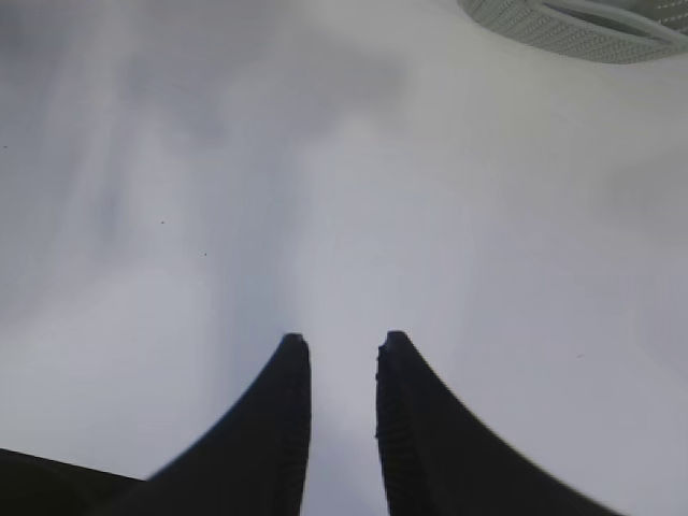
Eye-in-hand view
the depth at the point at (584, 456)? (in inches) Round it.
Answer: 14 in
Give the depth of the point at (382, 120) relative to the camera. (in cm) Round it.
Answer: 34 cm
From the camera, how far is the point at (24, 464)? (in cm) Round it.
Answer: 34 cm
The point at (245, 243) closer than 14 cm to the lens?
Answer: no
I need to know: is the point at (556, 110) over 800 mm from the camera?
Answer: no
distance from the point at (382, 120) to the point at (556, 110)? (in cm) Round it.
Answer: 11 cm
